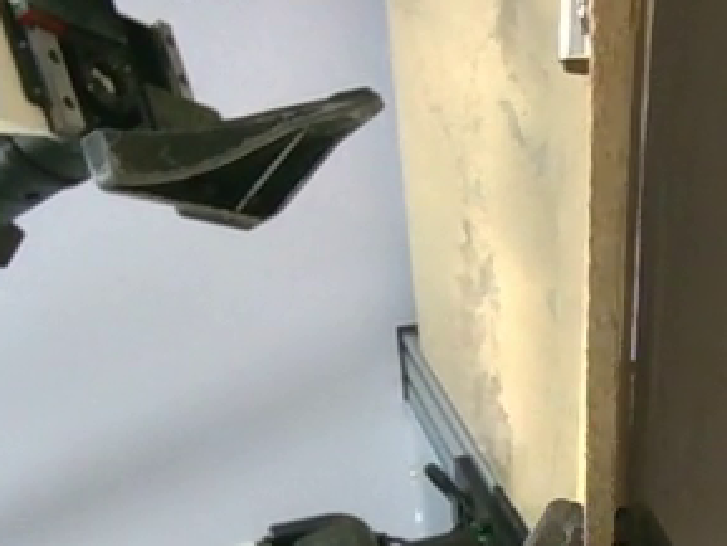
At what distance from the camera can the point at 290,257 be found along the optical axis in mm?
928

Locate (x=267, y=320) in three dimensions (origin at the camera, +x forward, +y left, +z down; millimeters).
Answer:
(946, 74, 41)

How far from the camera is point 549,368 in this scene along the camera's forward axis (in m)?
0.566

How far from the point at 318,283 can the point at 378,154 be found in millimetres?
119

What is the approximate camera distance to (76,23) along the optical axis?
0.490 meters

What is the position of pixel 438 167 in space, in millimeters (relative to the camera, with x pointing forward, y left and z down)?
(748, -53, -70)

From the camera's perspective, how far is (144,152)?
0.452m

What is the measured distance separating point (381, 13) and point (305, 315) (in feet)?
0.826

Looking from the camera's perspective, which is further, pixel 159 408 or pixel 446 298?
pixel 159 408

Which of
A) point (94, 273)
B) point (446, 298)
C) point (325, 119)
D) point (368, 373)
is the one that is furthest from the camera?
point (368, 373)

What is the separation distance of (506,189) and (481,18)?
8.9 cm

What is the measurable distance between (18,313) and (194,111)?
436mm

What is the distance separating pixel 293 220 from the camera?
0.915 metres

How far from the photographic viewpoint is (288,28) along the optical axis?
2.822 feet

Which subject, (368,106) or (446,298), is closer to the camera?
(368,106)

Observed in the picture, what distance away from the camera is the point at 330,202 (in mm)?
914

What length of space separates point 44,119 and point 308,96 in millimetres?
425

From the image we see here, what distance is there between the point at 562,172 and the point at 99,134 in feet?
0.632

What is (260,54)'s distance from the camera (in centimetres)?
86.2

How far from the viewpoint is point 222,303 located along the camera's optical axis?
3.055 feet

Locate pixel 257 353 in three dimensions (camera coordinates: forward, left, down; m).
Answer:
(0.954, 0.084, 0.069)

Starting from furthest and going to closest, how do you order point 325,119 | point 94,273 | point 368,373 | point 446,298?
point 368,373, point 94,273, point 446,298, point 325,119
